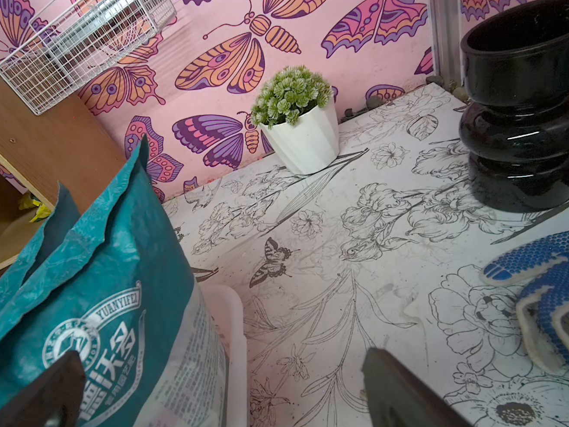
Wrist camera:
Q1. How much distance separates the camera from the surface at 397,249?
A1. Somewhere near 16.1 inches.

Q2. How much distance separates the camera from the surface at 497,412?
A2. Somewhere near 10.9 inches.

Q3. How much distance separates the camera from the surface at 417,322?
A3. Somewhere near 13.5 inches.

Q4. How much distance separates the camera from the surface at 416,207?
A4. Somewhere near 17.5 inches.

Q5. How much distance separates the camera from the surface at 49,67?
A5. Somewhere near 18.2 inches.

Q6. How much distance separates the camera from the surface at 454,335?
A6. Somewhere near 12.8 inches.

